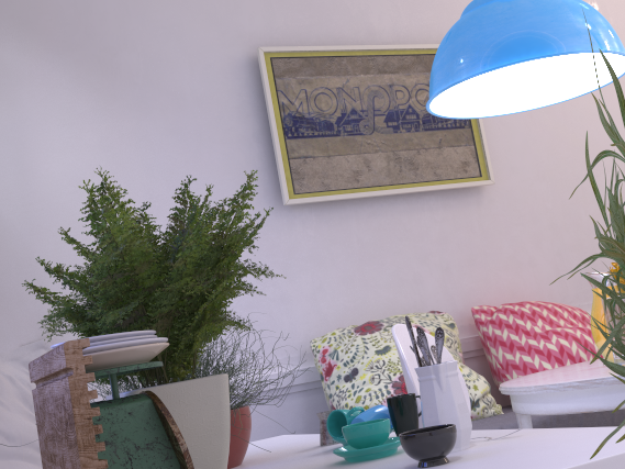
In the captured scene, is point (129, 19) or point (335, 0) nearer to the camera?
point (129, 19)

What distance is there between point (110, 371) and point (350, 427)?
414 mm

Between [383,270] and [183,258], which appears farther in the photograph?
[383,270]

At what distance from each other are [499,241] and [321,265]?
2.78 feet

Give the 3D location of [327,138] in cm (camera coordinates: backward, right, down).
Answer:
(-385, 6, -38)

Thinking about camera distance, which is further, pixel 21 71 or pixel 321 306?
pixel 321 306

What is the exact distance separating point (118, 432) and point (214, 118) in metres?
2.51

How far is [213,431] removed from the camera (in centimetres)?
151

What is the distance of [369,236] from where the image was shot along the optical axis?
12.8 ft

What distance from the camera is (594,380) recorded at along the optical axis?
226 centimetres

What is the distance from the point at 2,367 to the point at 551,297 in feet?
7.44

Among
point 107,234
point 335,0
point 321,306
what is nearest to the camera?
point 107,234

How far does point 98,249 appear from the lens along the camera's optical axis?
1439 mm

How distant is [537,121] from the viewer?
14.3ft

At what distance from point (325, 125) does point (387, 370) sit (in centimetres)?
105

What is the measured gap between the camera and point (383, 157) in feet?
12.9

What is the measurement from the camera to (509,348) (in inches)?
145

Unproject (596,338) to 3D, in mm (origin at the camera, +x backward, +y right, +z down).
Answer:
(-2657, 790, 290)

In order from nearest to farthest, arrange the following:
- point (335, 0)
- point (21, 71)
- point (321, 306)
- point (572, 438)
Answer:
point (572, 438)
point (21, 71)
point (321, 306)
point (335, 0)

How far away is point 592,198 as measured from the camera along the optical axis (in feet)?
14.4

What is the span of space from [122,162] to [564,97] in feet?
5.29

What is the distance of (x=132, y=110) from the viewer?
3628 millimetres

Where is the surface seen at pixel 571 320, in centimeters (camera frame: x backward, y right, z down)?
(-381, 103, 34)
